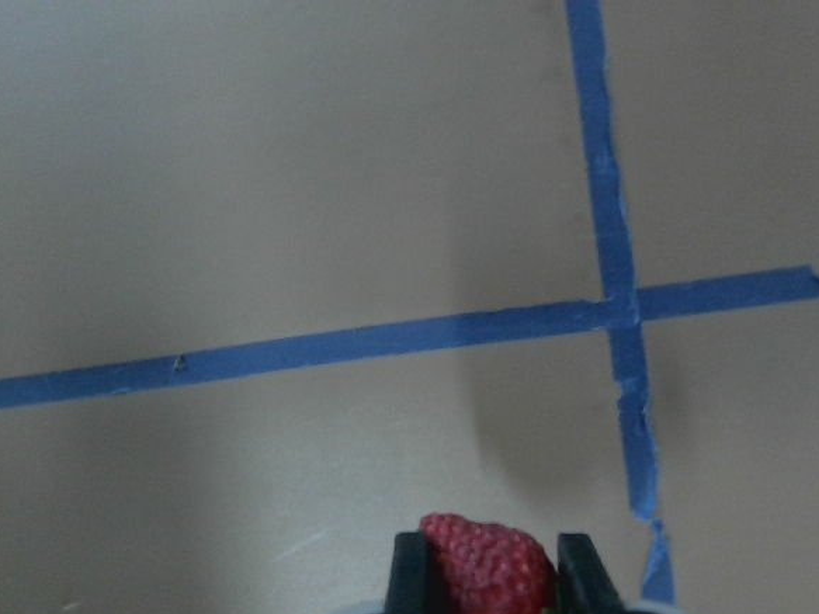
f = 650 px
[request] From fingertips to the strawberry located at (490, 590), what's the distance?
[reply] Roughly 1.8 centimeters.
